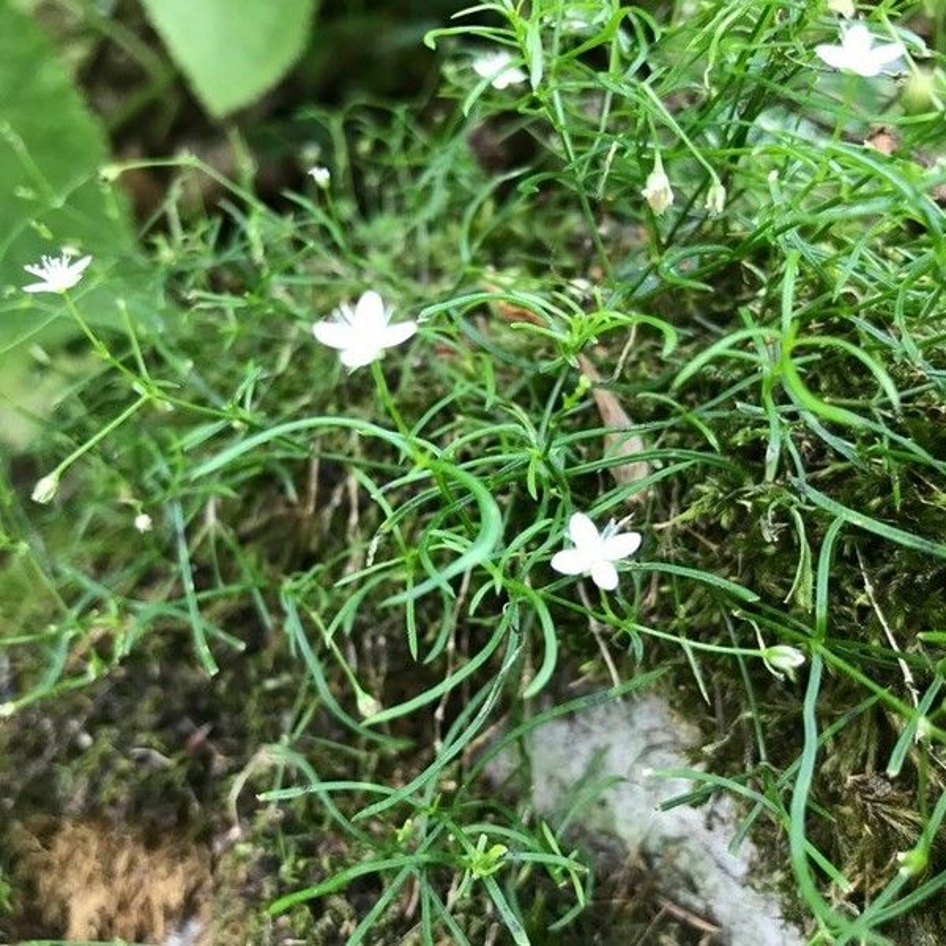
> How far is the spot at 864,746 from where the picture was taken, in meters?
That's 0.142 m.
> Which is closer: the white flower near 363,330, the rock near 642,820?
The white flower, it seems.
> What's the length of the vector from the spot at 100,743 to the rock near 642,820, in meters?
Around 0.059 m.
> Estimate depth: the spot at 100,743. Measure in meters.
Approximately 0.172 m.
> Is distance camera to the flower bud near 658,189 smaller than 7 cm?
No
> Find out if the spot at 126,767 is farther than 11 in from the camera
No
